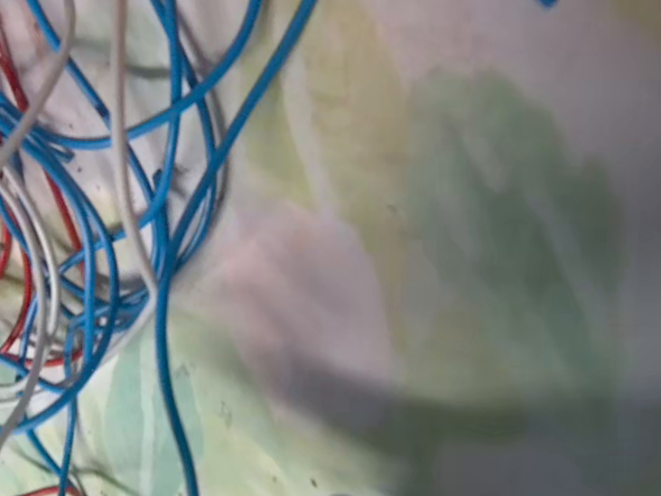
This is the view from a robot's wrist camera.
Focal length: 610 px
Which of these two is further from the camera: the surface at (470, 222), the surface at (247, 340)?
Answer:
the surface at (247, 340)
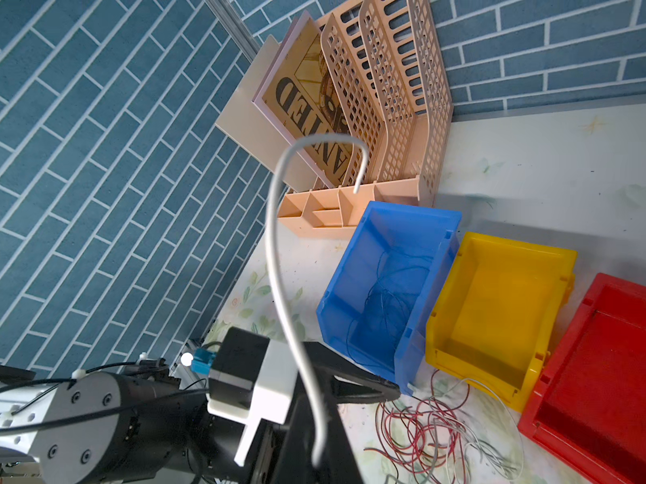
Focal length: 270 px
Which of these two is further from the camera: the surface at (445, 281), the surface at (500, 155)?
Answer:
the surface at (500, 155)
